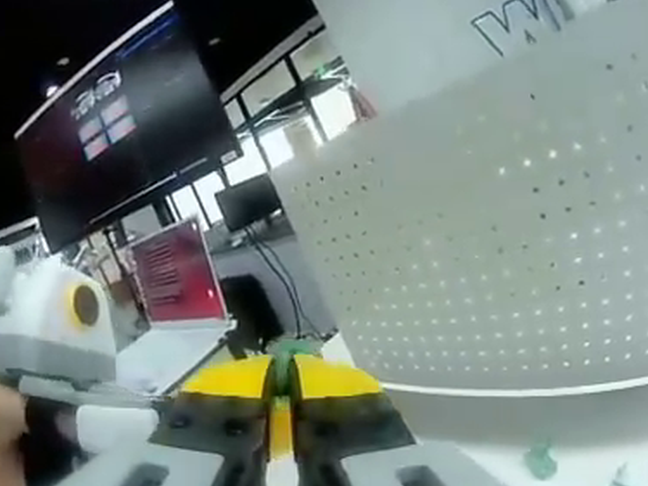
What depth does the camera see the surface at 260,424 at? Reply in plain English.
Relative to the camera, the surface at 260,424 sits at a depth of 2.8 in.
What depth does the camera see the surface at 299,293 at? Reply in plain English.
Relative to the camera, the surface at 299,293 sits at a depth of 101.6 in.
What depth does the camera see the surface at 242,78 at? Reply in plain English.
Relative to the camera, the surface at 242,78 sits at a depth of 171.6 in.
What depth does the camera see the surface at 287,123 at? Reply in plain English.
Relative to the camera, the surface at 287,123 sits at a depth of 171.9 in.
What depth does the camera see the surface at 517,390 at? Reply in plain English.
Relative to the camera, the surface at 517,390 sits at a depth of 15.3 in.
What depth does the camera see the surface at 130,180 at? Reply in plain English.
Relative to the camera, the surface at 130,180 sits at a depth of 26.2 in.
